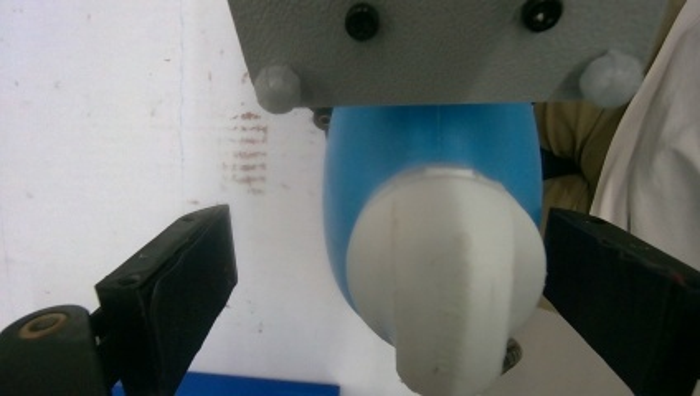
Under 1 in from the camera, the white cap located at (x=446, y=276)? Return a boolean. False
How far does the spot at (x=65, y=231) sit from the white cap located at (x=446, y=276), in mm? Approximately 403 mm.
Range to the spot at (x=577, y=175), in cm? Approximately 45.7 cm.
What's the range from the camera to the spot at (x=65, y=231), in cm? Approximately 34.0 cm.
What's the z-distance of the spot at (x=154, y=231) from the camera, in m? Approximately 0.335 m.
